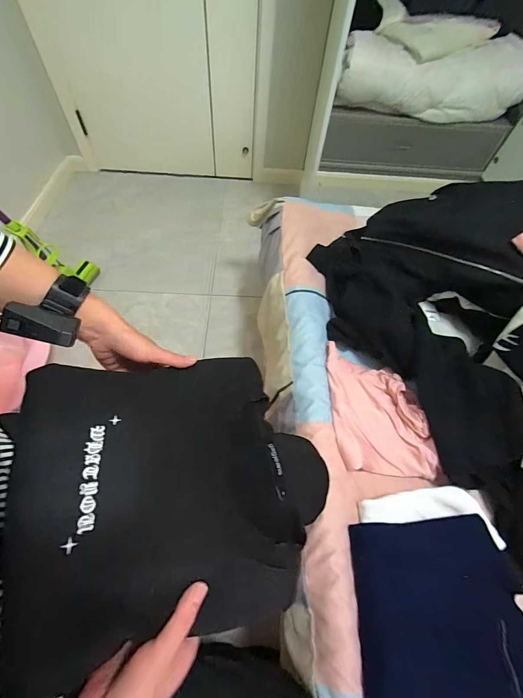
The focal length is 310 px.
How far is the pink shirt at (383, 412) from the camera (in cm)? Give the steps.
Endpoints: (329, 342), (434, 482)
True span ≈ 32.2 cm
Span in pixels = √((434 - 329)² + (482 - 342)²) = 175 px
Distance = focal length × true span / span in pixels = 310 × 32.2 / 175 = 57.0 cm
